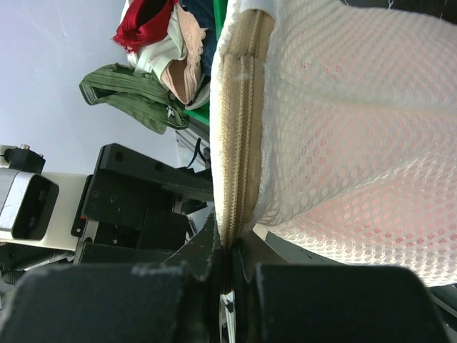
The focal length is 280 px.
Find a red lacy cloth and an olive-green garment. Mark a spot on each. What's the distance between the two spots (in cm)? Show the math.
Red lacy cloth: at (143, 26), depth ≈ 39.6 cm
Olive-green garment: at (136, 93), depth ≈ 52.5 cm
Difference across the image ≈ 8.0 cm
Depth difference = 52.5 - 39.6 = 12.9 cm
Total distance = √(difference across the image² + depth difference²) = √(8.0² + 12.9²) = 15.2 cm
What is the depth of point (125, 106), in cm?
54.0
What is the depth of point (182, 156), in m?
0.835
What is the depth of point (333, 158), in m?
0.128
